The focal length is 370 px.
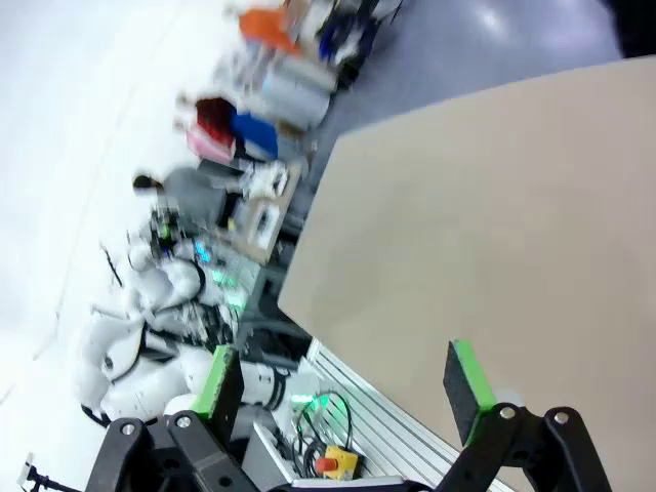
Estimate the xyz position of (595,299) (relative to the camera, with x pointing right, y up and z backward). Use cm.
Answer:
(30.4, -5.3, -34.8)

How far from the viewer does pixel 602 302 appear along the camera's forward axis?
0.339 metres

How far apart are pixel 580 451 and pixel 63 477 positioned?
568.3 cm

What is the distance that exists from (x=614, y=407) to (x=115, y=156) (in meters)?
4.420

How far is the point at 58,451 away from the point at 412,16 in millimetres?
6543

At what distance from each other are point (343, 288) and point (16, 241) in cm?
431.1

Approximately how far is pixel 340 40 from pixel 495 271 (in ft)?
11.933

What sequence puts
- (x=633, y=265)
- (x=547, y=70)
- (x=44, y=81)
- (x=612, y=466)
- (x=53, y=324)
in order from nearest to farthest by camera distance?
(x=612, y=466), (x=633, y=265), (x=547, y=70), (x=44, y=81), (x=53, y=324)

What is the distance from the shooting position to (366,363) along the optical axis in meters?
0.689

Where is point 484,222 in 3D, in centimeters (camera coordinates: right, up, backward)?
(24.2, 4.8, -54.7)

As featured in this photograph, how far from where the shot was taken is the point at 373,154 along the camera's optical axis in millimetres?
950

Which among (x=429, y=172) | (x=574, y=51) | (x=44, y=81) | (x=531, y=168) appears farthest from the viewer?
(x=44, y=81)

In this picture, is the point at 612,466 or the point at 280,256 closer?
the point at 612,466

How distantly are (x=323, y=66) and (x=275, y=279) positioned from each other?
2.674m

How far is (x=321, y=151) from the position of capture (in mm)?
4025

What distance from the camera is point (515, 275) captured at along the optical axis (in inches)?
18.32

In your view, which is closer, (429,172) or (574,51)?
(429,172)

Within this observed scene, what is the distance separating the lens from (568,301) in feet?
1.247

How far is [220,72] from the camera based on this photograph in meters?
3.881

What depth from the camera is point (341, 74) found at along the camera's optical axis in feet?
12.643

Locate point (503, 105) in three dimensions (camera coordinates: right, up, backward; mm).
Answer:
(309, 263, -575)

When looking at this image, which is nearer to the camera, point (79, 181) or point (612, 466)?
point (612, 466)

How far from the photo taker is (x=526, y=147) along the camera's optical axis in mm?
508
